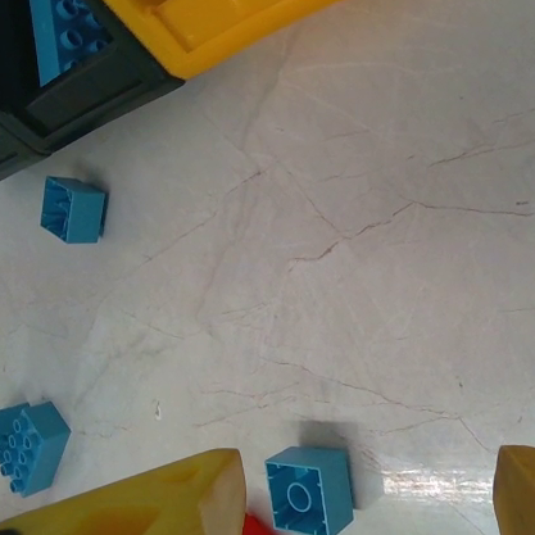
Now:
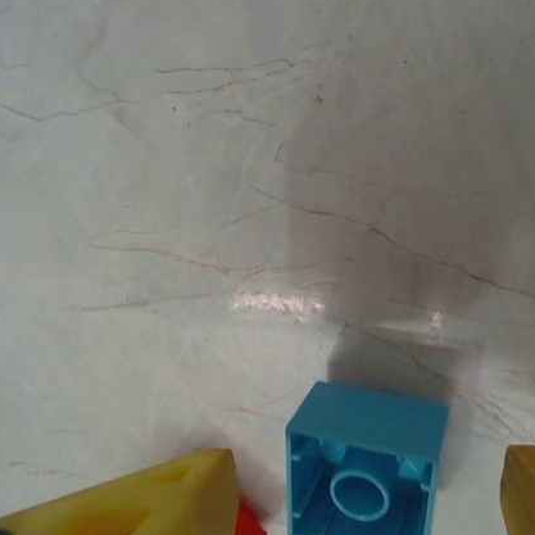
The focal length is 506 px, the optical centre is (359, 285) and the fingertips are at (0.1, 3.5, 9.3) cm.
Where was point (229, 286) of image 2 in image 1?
[254, 404]
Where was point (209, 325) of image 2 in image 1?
[249, 425]
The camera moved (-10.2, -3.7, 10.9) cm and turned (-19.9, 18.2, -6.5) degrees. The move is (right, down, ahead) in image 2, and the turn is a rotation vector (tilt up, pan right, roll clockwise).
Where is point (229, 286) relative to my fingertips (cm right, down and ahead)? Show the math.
Match in image 1: (254, 404)
Lens distortion: small
Corrected for the turn = (254, 404) rotated by (19.9, -18.2, 6.5) degrees = (66, 204)
Shift in x = 66 - 229 = -163 px
Pixels from centre = 66 - 359 = -293 px
Depth = (focal length * move right - pixels from centre * move ahead) / shift = (506 * (-10.2) - (-293) * 10.9) / (-163) = (-5161.2 - (-3193.7)) / (-163) = -1967.5 / (-163) = 12.1 cm
Right of the camera = (x - centre x) * depth / focal length = (229 - 359) * 12.1 / 506 = -3.1 cm
Down from the camera = (y - centre y) * depth / focal length = (286 - 285) * 12.1 / 506 = 0.0 cm
Offset = (right, down, depth) - fingertips = (-3.1, 0.0, 12.1) - (0.1, 3.5, 9.3) = (-3.2, -3.5, 2.8) cm
Would the fingertips close on that exact spot? no
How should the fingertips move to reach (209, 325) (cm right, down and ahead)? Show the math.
Match in image 1: (249, 425)
Lens distortion: small
Corrected for the turn = (249, 425) rotated by (19.9, -18.2, 6.5) degrees = (60, 227)
Shift in x = 60 - 209 = -149 px
Pixels from centre = 60 - 359 = -299 px
Depth = (focal length * move right - pixels from centre * move ahead) / shift = (506 * (-10.2) - (-299) * 10.9) / (-149) = (-5161.2 - (-3259.1)) / (-149) = -1902.1 / (-149) = 12.8 cm
Right of the camera = (x - centre x) * depth / focal length = (209 - 359) * 12.8 / 506 = -3.8 cm
Down from the camera = (y - centre y) * depth / focal length = (325 - 285) * 12.8 / 506 = 1.0 cm
Offset = (right, down, depth) - fingertips = (-3.8, 1.0, 12.8) - (0.1, 3.5, 9.3) = (-3.9, -2.5, 3.5) cm
Would the fingertips close on that exact spot? no
